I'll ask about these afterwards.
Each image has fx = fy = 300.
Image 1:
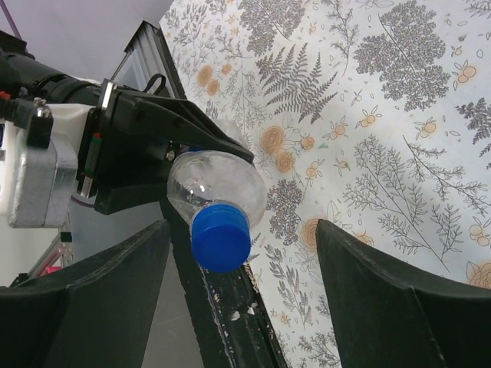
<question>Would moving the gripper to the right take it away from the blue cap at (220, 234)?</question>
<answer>yes</answer>
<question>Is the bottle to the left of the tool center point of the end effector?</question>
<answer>yes</answer>
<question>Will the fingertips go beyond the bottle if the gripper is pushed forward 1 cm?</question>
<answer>no</answer>
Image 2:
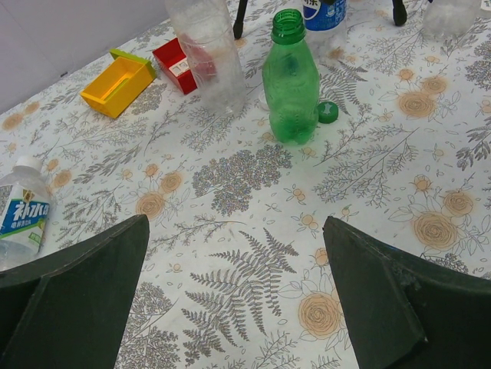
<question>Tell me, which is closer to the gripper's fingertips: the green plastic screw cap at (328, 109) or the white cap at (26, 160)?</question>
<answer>the green plastic screw cap</answer>
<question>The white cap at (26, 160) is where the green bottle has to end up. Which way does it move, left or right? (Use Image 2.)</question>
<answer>left</answer>
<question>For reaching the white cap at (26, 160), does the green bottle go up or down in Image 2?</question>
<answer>down</answer>
